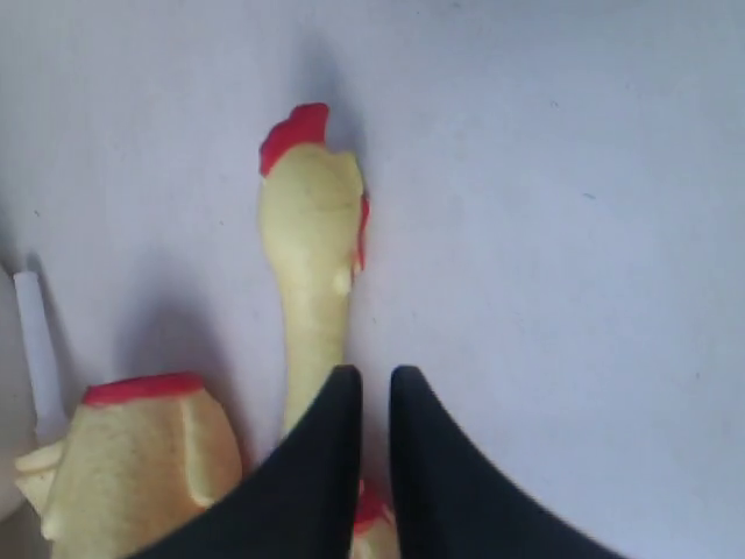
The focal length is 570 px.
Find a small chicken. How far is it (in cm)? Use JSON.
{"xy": [148, 457], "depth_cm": 24.1}
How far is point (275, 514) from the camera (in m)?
0.067
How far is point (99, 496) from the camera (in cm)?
22.8
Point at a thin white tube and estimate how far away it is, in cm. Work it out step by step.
Location: (37, 340)
Edges: (29, 272), (53, 440)
Size in pixels = √((53 − 29)² + (440 − 272)²) = 170 px
True size ≈ 9.3 cm
Distance = focal length × true size ÷ size in pixels = 570 × 9.3 ÷ 170 = 31.2 cm
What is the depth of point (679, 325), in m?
0.224
